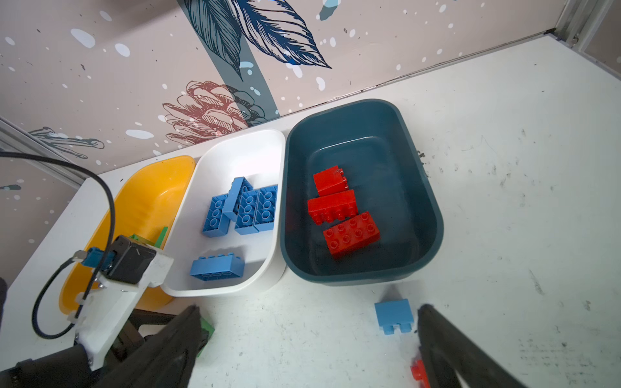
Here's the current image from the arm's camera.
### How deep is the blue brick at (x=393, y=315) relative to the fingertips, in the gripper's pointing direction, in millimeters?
69

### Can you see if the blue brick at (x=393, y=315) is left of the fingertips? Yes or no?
No.

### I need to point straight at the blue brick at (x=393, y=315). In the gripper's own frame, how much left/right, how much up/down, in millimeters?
right: 79 / down: 100

